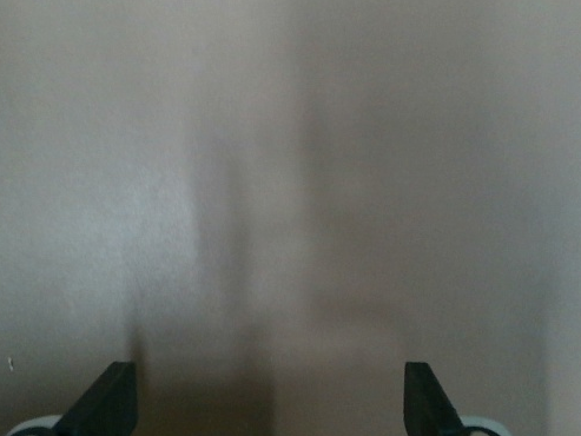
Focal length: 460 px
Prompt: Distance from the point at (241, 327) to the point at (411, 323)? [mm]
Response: 108

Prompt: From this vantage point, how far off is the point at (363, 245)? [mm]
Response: 285

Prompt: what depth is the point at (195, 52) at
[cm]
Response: 26

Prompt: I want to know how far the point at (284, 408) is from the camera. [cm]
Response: 29

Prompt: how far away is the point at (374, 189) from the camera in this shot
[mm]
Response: 282

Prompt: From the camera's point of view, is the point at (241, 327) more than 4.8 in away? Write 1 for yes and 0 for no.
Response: 1

